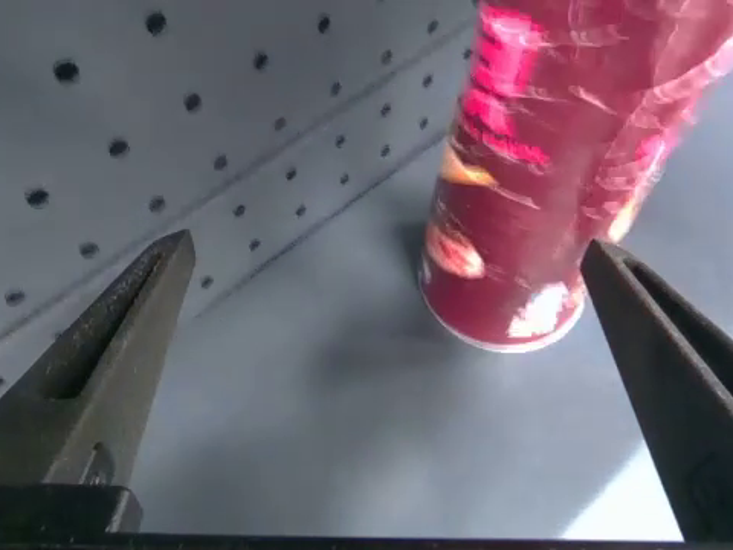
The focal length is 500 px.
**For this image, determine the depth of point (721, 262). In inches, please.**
Roughly 9 inches from the viewpoint.

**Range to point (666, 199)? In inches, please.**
Roughly 9 inches.

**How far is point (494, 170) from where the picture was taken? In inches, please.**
I'd say 6 inches.

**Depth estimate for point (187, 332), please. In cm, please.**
Its depth is about 20 centimeters.

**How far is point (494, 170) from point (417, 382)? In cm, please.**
It comes to 8 centimeters.

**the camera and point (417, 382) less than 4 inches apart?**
Nope

